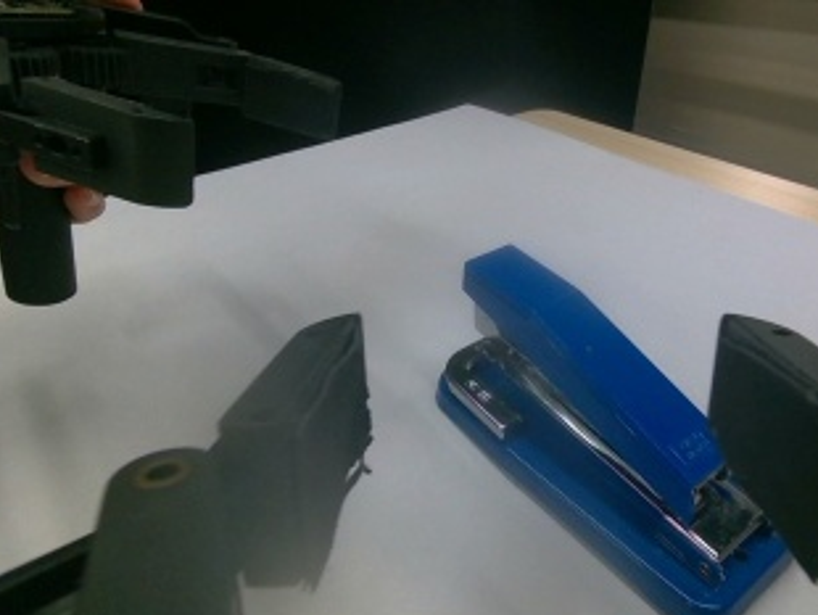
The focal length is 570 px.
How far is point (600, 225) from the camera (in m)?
0.353
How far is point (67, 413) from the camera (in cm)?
23.9
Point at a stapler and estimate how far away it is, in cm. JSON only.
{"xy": [555, 394], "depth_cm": 20.2}
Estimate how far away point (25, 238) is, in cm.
20.0
